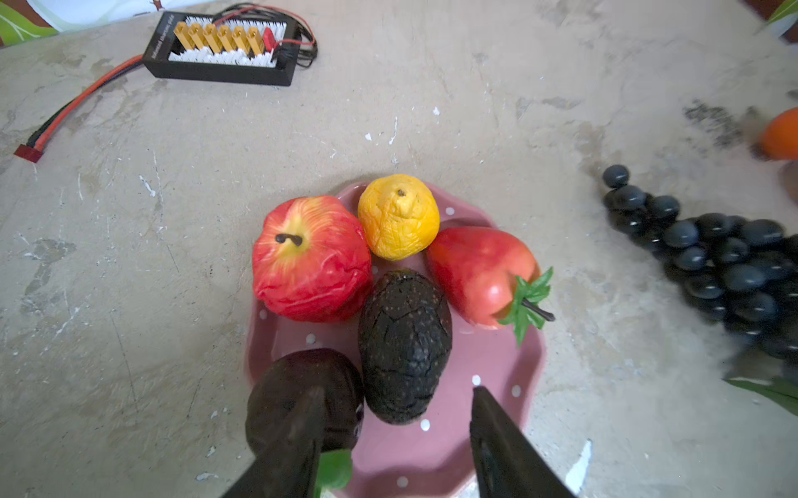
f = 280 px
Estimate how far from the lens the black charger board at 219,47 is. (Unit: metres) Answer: about 0.278 metres
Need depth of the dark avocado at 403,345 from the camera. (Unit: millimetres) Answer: about 142 millimetres
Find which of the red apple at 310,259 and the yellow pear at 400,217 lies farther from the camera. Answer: the yellow pear
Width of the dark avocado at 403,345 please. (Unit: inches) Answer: about 2.0 inches
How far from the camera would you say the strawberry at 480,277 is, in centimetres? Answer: about 16.0 centimetres
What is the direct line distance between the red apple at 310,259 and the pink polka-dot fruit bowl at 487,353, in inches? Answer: about 5.3 inches
